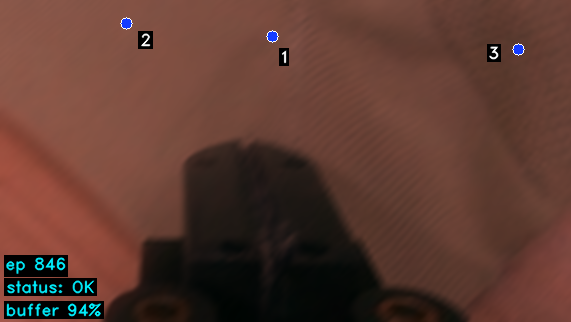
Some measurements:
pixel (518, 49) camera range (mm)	105
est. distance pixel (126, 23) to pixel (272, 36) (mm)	28
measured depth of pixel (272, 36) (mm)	118
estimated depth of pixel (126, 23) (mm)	125
